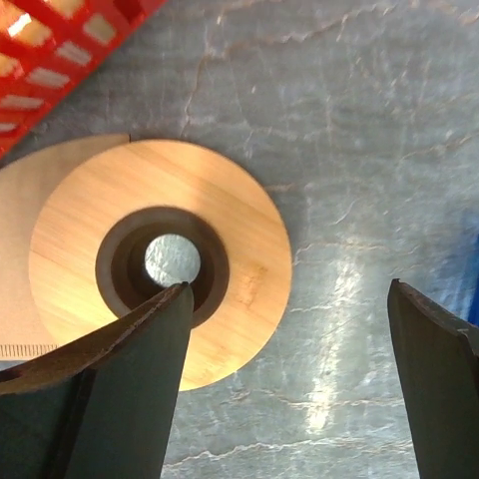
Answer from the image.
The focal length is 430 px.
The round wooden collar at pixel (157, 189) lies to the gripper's left.
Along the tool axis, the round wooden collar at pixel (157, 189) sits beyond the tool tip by 6 cm.
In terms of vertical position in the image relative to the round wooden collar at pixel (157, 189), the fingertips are further down.
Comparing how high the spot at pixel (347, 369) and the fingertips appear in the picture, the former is lower.
